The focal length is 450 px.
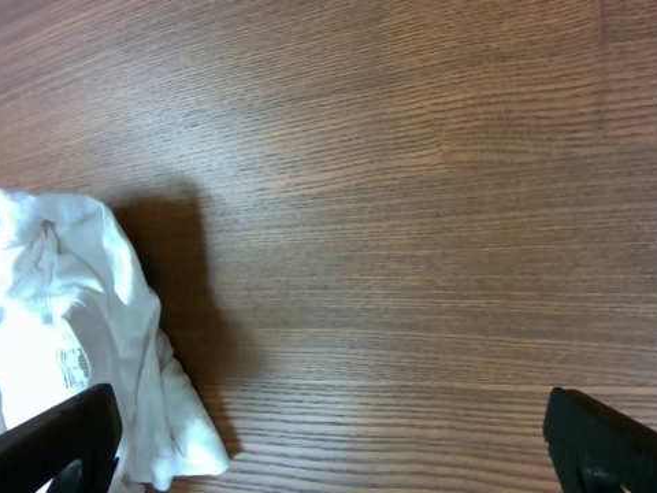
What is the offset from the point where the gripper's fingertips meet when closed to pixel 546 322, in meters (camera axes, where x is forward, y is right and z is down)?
(0.131, 0.111, 0.005)

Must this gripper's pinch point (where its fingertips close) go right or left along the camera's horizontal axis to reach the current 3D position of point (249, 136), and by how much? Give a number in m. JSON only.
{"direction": "left", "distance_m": 0.050}

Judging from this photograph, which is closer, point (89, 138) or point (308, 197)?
point (308, 197)

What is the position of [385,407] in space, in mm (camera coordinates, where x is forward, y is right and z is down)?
(270, 35, 98)

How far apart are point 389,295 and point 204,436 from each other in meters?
0.170

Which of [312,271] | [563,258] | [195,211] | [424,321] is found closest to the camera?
[563,258]

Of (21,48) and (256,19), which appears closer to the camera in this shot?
(256,19)

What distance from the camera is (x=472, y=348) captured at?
0.243 m

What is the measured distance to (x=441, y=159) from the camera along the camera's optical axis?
23.0 cm

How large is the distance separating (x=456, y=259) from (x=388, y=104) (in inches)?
3.56

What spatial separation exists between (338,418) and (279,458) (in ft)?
0.195

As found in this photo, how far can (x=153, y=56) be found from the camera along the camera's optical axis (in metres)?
0.283

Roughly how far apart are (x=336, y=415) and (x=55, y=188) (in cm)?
26.4

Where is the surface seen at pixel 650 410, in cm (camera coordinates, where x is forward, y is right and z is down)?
(21.6, 16.2, 8.2)

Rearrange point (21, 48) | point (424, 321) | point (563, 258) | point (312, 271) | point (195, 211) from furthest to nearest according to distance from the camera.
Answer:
point (21, 48), point (195, 211), point (312, 271), point (424, 321), point (563, 258)

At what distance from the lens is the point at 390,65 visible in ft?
0.756

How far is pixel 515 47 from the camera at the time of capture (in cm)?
20.7

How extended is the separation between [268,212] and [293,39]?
0.328 feet

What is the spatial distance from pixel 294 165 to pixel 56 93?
19.3cm

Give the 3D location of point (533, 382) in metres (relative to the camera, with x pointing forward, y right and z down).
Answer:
(0.235, 0.110, 0.073)

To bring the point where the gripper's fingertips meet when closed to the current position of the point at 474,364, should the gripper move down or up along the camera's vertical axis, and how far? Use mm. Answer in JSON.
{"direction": "down", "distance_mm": 31}

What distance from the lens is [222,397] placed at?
31.6 centimetres

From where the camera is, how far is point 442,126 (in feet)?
0.744

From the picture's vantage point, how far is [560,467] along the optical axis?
8.9cm

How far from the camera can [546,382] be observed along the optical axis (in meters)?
0.232

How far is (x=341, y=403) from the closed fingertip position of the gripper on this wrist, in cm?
19.7
